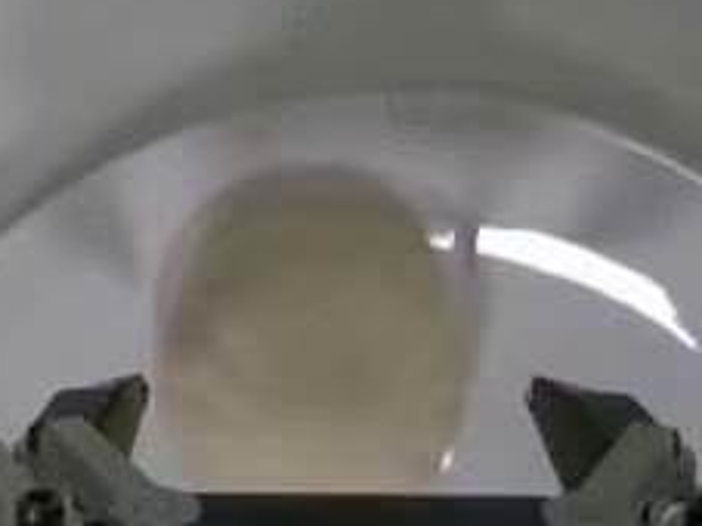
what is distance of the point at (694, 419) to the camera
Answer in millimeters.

Around 281 mm

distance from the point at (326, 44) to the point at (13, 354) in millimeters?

Around 116 mm

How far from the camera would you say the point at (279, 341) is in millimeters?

Around 257 mm

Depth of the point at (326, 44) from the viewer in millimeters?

Around 274 mm

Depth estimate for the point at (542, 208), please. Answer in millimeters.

Around 264 mm

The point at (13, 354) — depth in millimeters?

Around 258 mm

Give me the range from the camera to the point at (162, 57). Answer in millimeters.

Around 270 mm

